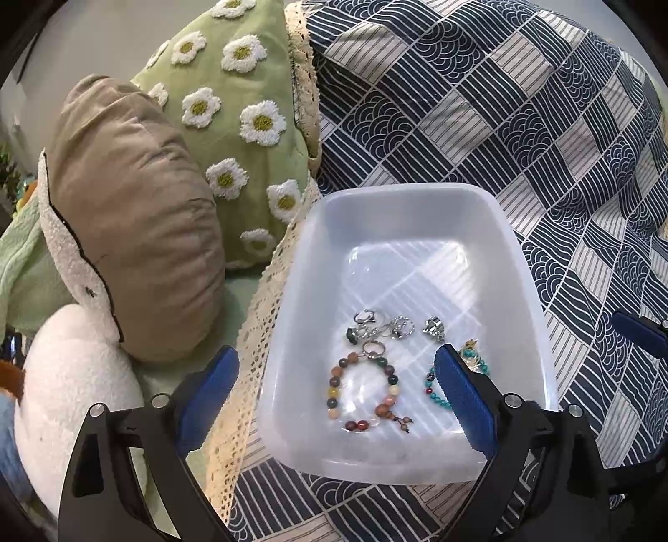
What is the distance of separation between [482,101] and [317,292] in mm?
304

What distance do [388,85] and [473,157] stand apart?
0.141 meters

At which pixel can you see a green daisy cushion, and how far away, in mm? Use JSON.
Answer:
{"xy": [238, 117], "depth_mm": 201}

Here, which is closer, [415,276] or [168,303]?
[168,303]

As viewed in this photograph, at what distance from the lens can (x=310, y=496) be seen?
6.48 inches

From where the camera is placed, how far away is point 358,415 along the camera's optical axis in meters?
0.204

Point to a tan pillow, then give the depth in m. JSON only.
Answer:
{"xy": [134, 217], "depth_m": 0.133}

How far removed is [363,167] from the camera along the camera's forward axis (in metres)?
0.309

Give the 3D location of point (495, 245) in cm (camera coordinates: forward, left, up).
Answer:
(21.7, -16.1, 3.1)

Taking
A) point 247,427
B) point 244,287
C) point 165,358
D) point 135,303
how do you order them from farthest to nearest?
point 244,287 → point 165,358 → point 247,427 → point 135,303

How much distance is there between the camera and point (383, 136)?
286 millimetres

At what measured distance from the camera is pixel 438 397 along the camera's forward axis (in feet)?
0.636

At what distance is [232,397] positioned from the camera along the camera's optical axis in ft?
0.728

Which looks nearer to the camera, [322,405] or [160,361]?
[322,405]

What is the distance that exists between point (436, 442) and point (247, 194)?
300 mm

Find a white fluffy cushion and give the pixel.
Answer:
(71, 375)

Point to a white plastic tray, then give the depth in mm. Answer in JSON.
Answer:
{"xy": [401, 200], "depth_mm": 282}

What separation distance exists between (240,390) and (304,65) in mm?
373

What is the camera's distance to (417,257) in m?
0.296

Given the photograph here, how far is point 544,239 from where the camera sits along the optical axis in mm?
258

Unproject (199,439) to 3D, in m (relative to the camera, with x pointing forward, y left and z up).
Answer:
(0.066, 0.045, -0.055)
